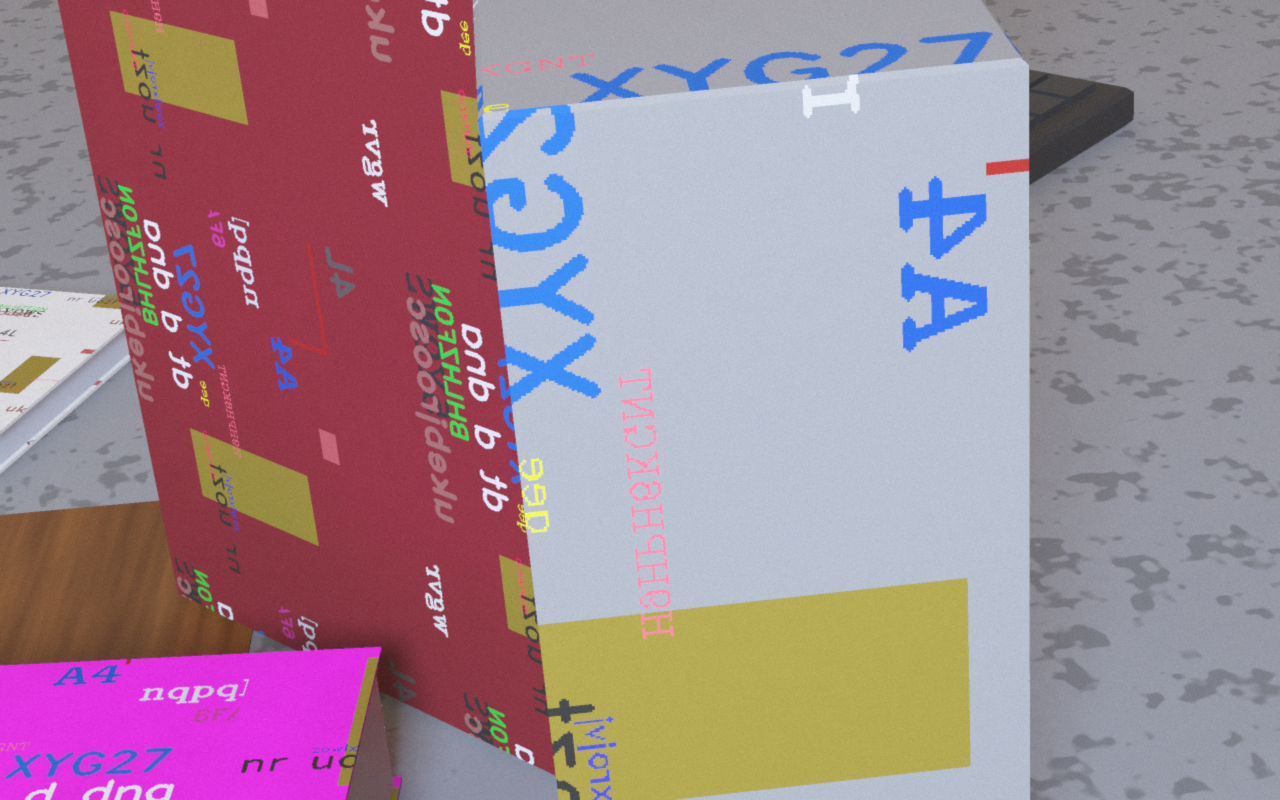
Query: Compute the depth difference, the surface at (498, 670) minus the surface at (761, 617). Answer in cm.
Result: 16.6
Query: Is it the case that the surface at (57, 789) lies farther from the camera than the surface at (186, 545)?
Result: No.
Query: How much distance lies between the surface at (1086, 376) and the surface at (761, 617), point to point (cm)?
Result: 33.2
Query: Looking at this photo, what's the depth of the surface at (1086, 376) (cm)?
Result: 62.8
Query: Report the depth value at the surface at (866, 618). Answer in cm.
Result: 31.7
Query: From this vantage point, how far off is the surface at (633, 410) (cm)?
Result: 29.9
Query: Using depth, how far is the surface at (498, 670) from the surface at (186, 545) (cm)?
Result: 10.6
